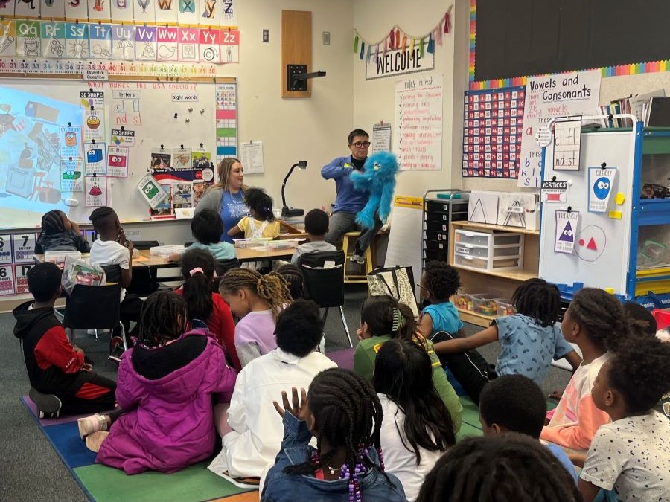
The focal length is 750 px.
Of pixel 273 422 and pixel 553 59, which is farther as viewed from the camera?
pixel 553 59

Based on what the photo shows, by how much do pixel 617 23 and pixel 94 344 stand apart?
4249 mm

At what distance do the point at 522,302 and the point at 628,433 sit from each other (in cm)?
179

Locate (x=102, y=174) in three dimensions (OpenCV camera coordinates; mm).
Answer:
(-2080, -685, 6688)

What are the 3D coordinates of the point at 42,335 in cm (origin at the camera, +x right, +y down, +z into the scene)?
(-145, 42, 369)

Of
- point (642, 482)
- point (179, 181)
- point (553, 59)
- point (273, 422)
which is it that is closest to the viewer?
point (642, 482)

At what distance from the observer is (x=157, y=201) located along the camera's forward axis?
6914 mm

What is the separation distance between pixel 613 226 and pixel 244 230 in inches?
110

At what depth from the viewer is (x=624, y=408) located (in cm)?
202

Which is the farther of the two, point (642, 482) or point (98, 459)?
point (98, 459)

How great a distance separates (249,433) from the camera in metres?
3.08

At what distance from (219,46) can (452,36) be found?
7.31 ft

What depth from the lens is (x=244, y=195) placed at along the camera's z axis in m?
6.26

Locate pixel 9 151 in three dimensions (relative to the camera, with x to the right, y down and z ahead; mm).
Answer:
(-2740, -839, 6293)

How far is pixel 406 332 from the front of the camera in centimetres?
312

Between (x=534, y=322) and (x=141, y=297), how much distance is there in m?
2.94

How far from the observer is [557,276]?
191 inches

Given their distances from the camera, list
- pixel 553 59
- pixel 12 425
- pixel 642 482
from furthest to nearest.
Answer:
pixel 553 59
pixel 12 425
pixel 642 482

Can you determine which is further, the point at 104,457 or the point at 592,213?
the point at 592,213

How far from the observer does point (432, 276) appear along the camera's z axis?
390 cm

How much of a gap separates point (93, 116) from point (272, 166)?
1.78m

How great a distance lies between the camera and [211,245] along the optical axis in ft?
16.3

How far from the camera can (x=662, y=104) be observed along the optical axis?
4434 millimetres
